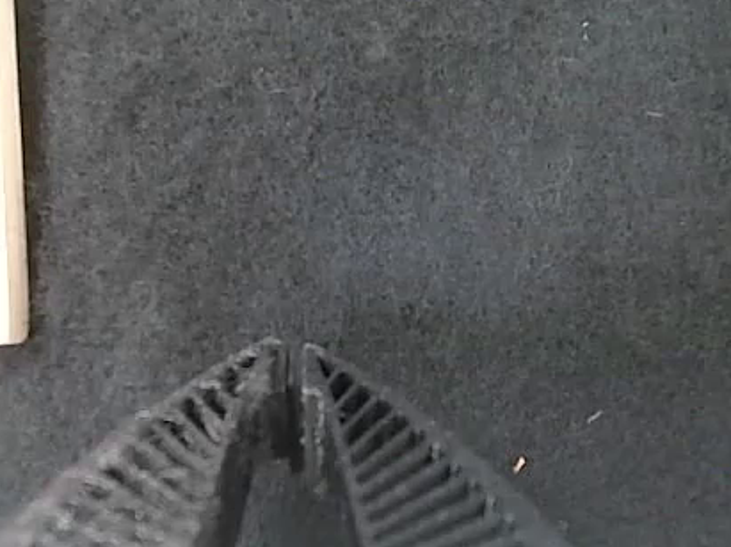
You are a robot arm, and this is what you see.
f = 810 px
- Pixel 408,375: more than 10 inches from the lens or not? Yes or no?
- No
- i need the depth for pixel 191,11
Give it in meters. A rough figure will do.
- About 0.14 meters from the camera.
